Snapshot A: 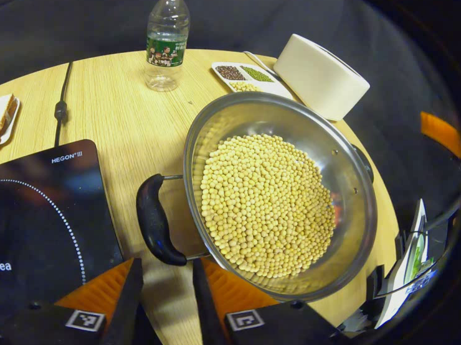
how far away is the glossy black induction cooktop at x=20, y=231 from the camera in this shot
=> Approx. 3.2 inches.
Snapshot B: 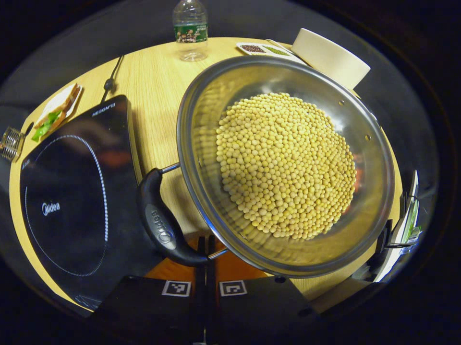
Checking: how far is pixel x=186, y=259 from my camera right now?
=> Approx. 3.0 inches.
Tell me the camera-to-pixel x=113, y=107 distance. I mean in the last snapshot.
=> Approx. 4.5 inches.
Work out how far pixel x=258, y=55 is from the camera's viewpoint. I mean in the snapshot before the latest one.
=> Approx. 21.0 inches.
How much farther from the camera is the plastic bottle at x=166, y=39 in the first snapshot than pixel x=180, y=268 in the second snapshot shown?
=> 4.8 inches.
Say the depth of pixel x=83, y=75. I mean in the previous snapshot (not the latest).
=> Approx. 9.5 inches.
